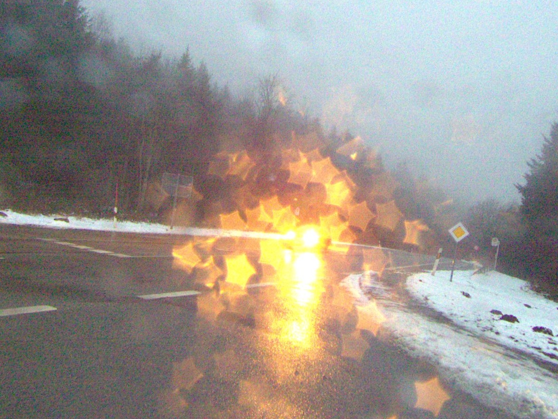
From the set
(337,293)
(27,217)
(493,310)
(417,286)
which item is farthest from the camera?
(27,217)

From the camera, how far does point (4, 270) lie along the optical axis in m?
8.08

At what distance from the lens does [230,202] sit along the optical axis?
49.9 meters

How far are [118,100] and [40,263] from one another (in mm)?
26530

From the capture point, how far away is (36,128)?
30.4 meters

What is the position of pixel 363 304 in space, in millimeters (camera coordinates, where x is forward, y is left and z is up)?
(9637, -1780, -1920)

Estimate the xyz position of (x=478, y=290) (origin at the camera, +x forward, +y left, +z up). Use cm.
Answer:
(1673, -729, -284)

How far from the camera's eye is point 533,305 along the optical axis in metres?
15.8

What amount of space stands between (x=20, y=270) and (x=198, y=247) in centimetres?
980

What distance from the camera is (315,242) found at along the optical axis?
85.3 ft

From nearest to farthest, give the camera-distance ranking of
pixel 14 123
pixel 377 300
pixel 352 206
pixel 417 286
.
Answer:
1. pixel 377 300
2. pixel 417 286
3. pixel 14 123
4. pixel 352 206

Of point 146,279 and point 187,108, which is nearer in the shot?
point 146,279

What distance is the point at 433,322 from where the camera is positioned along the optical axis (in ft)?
26.6

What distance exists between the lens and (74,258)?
10.7 m

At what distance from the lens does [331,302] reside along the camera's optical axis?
953cm

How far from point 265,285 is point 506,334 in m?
5.11

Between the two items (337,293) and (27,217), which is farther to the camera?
(27,217)

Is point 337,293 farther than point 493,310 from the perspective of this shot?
No

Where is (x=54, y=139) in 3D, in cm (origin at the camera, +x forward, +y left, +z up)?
(3403, 1610, 484)

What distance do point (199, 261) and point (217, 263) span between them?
1.66 feet

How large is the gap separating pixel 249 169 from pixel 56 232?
41160 millimetres

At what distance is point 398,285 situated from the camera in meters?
13.2

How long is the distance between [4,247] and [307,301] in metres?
7.09
